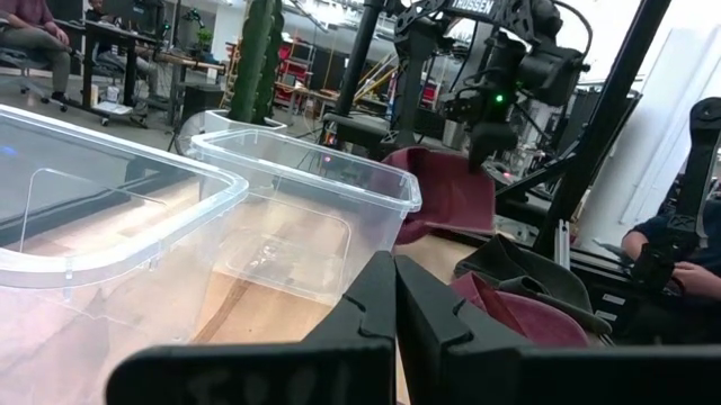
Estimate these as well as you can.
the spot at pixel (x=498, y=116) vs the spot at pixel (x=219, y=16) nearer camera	spot at pixel (x=498, y=116)
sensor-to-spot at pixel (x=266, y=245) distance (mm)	430
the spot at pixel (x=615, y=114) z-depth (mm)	719
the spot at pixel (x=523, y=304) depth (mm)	435
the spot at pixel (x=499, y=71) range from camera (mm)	530
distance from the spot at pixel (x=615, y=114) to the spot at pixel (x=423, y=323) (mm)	838
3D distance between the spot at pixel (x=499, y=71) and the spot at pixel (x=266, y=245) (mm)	409
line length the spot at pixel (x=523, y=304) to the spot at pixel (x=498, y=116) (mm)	283
